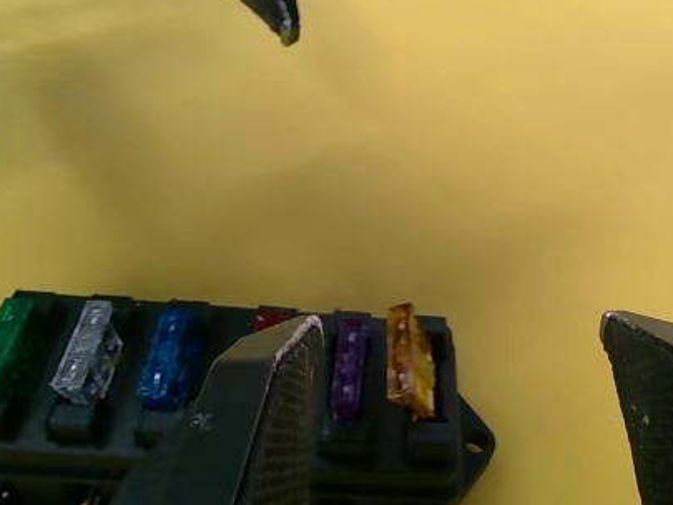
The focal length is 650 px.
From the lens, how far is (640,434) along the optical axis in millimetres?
85

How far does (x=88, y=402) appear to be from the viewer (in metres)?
0.118

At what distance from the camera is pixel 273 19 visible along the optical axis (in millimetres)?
138

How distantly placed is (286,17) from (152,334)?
6.9 centimetres

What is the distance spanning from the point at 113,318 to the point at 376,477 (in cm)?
5.9

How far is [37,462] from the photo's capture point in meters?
0.117

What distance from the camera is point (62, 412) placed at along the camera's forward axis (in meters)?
0.116

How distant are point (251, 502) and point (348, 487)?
2.31 inches

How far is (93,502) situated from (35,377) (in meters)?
0.025

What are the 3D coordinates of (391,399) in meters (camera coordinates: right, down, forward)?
(0.010, 0.027, 0.117)

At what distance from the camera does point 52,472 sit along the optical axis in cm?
11.9

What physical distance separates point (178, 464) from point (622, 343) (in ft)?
0.211

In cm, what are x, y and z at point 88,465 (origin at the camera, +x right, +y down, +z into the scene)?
(-4.3, 3.8, 11.7)

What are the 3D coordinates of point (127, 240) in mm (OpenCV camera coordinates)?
(-56, -3, 183)

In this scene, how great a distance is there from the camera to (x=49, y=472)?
0.391 ft

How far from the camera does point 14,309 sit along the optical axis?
12.8cm

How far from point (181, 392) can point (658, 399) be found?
81 millimetres

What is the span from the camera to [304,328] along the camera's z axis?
0.302ft
